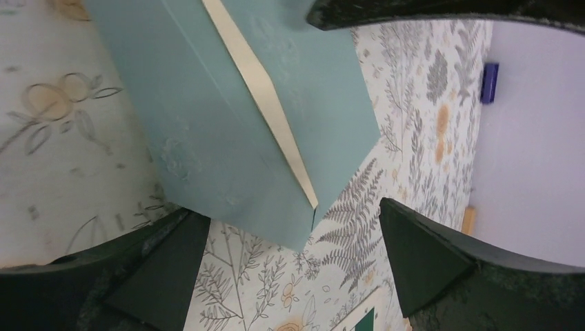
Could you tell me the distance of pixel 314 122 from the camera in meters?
0.20

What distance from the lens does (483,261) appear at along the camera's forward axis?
7.1 cm

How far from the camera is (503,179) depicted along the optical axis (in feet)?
1.65

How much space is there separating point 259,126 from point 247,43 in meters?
0.04

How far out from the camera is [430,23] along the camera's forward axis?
0.30 meters

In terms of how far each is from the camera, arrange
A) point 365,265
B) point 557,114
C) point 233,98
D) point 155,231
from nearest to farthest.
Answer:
point 155,231, point 233,98, point 365,265, point 557,114

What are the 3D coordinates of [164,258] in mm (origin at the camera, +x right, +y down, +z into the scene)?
(-44, 30, 99)

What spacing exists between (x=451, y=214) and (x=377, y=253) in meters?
0.24

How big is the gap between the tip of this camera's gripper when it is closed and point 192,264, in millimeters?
54

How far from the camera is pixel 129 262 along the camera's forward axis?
0.08 meters

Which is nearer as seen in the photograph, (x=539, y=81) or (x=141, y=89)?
(x=141, y=89)

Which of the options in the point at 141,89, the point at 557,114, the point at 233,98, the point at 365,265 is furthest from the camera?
the point at 557,114

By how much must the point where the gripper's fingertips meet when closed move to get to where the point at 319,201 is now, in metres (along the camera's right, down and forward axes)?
(0.019, 0.006, 0.071)

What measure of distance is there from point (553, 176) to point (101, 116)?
22.94 inches

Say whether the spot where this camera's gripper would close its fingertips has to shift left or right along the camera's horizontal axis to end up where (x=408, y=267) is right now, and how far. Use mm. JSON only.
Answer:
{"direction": "right", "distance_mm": 44}

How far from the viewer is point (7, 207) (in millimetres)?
99

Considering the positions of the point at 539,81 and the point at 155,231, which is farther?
the point at 539,81

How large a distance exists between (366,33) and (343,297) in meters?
0.23

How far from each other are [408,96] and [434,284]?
0.24 metres

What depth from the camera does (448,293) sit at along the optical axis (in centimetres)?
8.2

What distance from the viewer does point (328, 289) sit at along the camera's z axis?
0.827ft

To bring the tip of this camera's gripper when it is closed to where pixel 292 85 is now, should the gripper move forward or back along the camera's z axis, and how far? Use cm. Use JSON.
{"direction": "forward", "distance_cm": 3.1}

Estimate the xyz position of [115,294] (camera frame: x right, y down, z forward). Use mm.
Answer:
(-44, 31, 73)

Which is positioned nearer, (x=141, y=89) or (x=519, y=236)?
(x=141, y=89)

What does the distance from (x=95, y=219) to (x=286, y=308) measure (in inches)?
5.79

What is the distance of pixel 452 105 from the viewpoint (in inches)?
15.38

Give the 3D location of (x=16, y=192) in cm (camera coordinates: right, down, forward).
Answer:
(-9.4, 0.8, 10.0)
